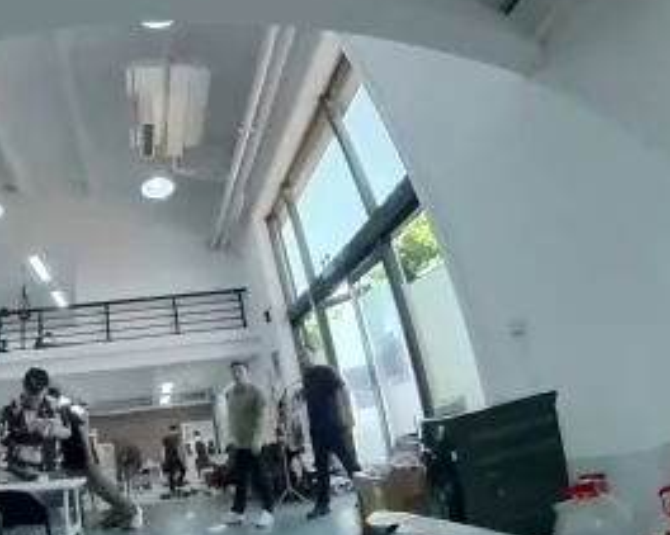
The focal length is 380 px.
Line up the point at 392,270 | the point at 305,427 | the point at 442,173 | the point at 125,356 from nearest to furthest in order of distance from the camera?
the point at 442,173, the point at 392,270, the point at 305,427, the point at 125,356

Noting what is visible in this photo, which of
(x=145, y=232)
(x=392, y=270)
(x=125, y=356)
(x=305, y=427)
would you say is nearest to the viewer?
(x=392, y=270)

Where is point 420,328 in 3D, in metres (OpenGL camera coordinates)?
(0.766, -0.524, -3.580)

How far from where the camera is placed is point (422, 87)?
9.409 ft

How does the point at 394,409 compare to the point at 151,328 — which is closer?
the point at 394,409

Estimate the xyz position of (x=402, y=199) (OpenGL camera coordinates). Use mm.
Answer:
(594, 594, -3574)

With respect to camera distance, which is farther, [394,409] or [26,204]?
[26,204]

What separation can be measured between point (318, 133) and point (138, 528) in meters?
5.164

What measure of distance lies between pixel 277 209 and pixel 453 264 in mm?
3945

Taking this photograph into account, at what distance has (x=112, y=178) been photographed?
223.81 inches

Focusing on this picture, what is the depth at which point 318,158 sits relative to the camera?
16.737 feet

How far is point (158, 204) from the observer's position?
650.7 cm

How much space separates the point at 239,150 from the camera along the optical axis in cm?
527.1

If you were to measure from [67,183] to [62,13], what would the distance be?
5.708 m

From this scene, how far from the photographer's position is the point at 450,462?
1.508 m

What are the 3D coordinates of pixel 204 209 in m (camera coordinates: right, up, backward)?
(-2.371, 1.155, -6.978)

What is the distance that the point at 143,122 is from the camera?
418.8 cm

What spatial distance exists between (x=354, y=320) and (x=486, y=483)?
3.093 m

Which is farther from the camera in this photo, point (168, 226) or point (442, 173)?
point (168, 226)

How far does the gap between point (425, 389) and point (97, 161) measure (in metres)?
5.565

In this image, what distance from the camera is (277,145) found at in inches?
201.25

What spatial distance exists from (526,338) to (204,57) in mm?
4438

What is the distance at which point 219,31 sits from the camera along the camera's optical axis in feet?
13.603
